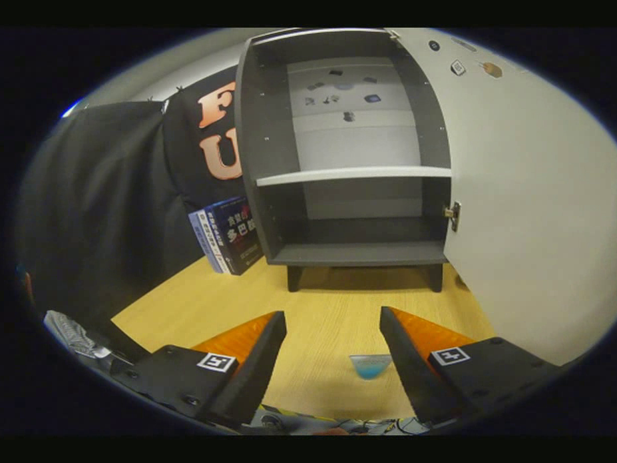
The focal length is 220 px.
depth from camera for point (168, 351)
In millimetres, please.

The depth is 71 mm.

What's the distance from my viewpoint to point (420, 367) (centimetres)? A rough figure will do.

The camera is 7 cm from point (420, 367).

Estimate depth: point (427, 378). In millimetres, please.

Depth: 59 mm.

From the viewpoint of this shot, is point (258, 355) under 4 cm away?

no

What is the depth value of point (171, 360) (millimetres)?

The depth is 64 mm.

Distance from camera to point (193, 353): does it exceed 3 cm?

yes

